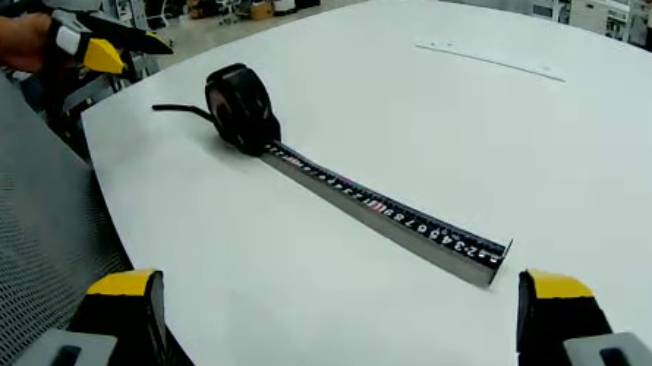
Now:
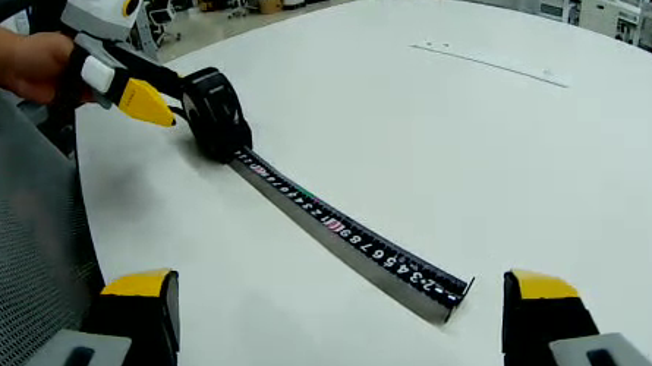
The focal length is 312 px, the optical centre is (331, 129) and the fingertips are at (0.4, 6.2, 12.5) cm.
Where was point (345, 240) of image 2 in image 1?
[389, 219]
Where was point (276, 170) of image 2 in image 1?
[309, 160]
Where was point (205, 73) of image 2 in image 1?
[234, 69]
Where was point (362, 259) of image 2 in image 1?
[408, 235]
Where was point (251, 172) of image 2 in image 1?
[284, 163]
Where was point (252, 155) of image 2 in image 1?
[283, 148]
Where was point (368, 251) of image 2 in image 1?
[412, 226]
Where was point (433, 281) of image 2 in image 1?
[475, 248]
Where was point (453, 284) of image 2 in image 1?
[493, 249]
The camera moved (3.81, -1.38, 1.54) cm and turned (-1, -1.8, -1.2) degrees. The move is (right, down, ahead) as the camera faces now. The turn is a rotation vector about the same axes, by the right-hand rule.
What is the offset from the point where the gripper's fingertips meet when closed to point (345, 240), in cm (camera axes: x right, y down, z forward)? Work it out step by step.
In image 1: (389, 219)
Lens distortion: small
Corrected for the turn = (389, 219) rotated by (1, 1.8, 1.2) degrees = (397, 215)
Parallax in x = 397 - 345 = 52 px
Pixels from centre = 397 - 331 = 66 px
Depth = (focal length * move right - pixels from centre * move ahead) / parallax = (312 * 3.81 - 66 * 1.54) / 52 = (1188.72 - 101.64) / 52 = 1087.08 / 52 = 20.9 cm
Right of the camera ≈ 0.9 cm
Down from the camera ≈ 7.9 cm
From the fingertips = (right, down, depth) - fingertips = (0.9, 7.9, 20.9) - (0.4, 6.2, 12.5) = (0.5, 1.7, 8.4) cm
Between the fingers? no
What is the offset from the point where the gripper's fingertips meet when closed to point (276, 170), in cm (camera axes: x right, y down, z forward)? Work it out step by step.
In image 1: (309, 160)
Lens distortion: small
Corrected for the turn = (309, 160) rotated by (1, 1.8, 1.2) degrees = (318, 154)
Parallax in x = 318 - 276 = 42 px
Pixels from centre = 318 - 331 = -13 px
Depth = (focal length * move right - pixels from centre * move ahead) / parallax = (312 * 3.81 - (-13) * 1.54) / 42 = (1188.72 - (-20.02)) / 42 = 1208.74 / 42 = 28.8 cm
Right of the camera = (x - centre x) * depth / focal length = (276 - 331) * 28.8 / 312 = -5.1 cm
Down from the camera = (y - centre y) * depth / focal length = (170 - 129) * 28.8 / 312 = 3.8 cm
From the fingertips = (right, down, depth) - fingertips = (-5.1, 3.8, 28.8) - (0.4, 6.2, 12.5) = (-5.5, -2.4, 16.3) cm
Between the fingers? no
